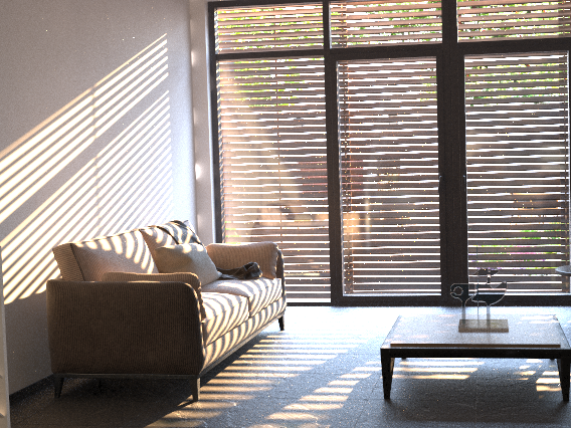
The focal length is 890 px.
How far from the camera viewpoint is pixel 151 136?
745 centimetres

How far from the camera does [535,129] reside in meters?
7.98

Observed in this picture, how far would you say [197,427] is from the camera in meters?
4.60

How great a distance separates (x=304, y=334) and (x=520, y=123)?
2843 millimetres

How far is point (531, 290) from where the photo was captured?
8.07 meters

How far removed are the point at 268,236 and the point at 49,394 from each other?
3.50 m

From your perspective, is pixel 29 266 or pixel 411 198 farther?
pixel 411 198

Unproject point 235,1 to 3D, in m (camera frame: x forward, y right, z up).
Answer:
(8.46, -0.46, 2.00)

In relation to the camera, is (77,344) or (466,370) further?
(466,370)

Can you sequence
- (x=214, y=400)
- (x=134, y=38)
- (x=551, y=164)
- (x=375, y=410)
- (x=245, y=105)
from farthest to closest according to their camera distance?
(x=245, y=105) > (x=551, y=164) > (x=134, y=38) > (x=214, y=400) > (x=375, y=410)

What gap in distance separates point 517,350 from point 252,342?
253cm

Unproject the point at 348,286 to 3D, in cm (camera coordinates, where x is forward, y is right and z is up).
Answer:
(845, 60, -69)

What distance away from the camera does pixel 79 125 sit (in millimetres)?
6175

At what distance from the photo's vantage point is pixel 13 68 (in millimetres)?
5350

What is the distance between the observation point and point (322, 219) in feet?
27.8

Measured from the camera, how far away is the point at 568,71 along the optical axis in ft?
25.7

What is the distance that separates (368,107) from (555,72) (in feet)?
5.68

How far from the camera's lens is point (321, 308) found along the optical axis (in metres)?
8.27

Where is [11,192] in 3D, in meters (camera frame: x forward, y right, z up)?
(5.30, -1.58, 0.12)

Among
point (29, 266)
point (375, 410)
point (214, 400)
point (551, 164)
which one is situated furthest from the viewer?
point (551, 164)

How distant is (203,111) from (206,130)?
18 cm

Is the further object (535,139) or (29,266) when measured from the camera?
(535,139)

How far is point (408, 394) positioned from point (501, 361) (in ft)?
3.40
